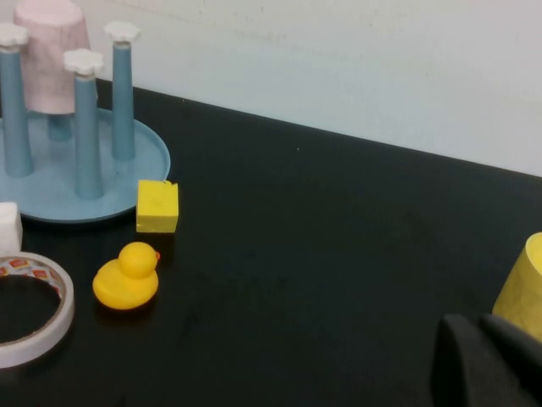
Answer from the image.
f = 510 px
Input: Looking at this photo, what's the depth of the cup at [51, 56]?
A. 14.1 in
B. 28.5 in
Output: A. 14.1 in
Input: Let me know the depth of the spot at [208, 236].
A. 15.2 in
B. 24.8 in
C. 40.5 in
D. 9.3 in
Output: A. 15.2 in
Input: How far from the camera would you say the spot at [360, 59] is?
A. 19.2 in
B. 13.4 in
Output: A. 19.2 in
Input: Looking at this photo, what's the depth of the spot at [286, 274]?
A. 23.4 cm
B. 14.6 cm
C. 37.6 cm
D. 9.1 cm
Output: C. 37.6 cm
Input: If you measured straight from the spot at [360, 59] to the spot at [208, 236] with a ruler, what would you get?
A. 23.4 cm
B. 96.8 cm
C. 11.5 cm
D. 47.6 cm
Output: A. 23.4 cm
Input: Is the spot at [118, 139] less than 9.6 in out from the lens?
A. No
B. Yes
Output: A. No
